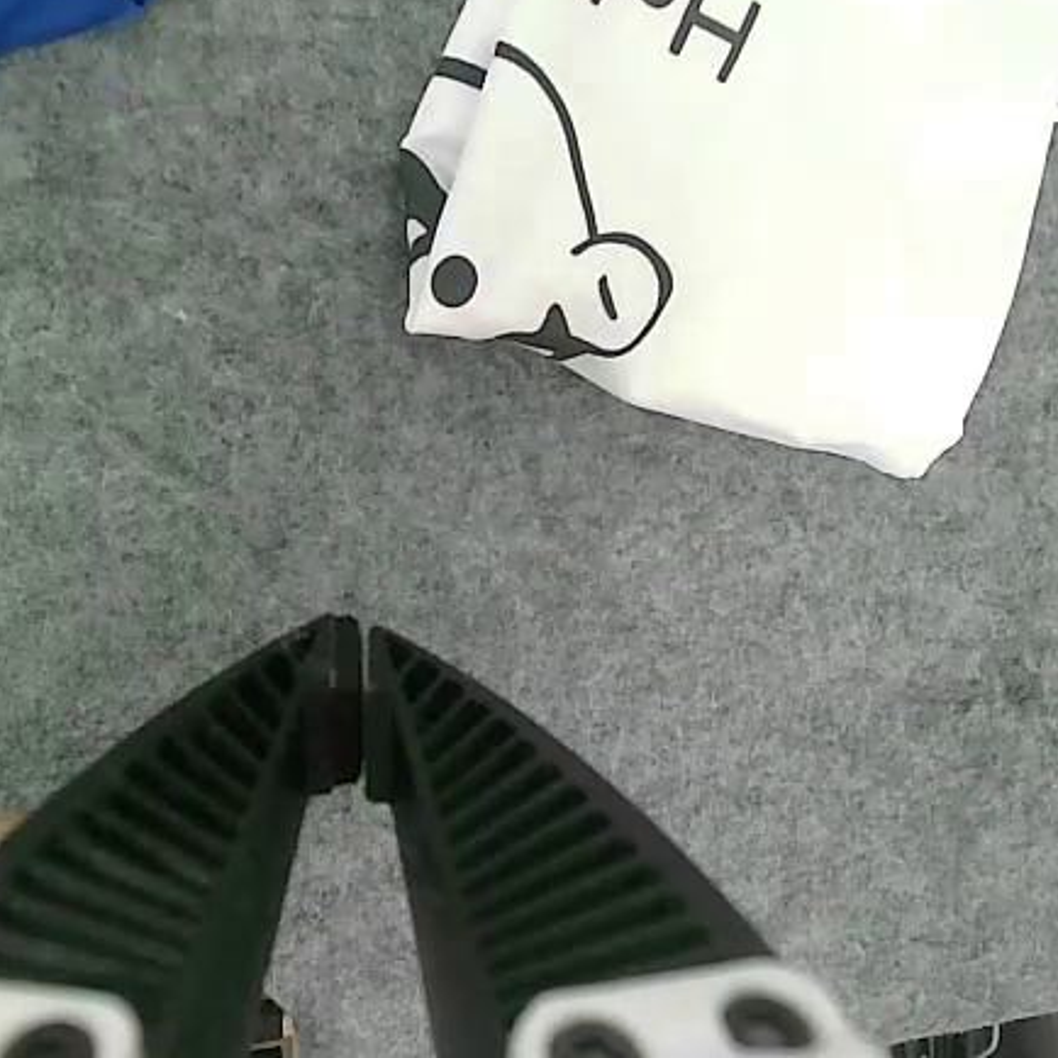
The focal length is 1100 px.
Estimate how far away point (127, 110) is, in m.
0.238
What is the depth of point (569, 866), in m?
0.092
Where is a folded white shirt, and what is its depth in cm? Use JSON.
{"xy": [783, 157], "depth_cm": 24.5}
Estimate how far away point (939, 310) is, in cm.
25.3
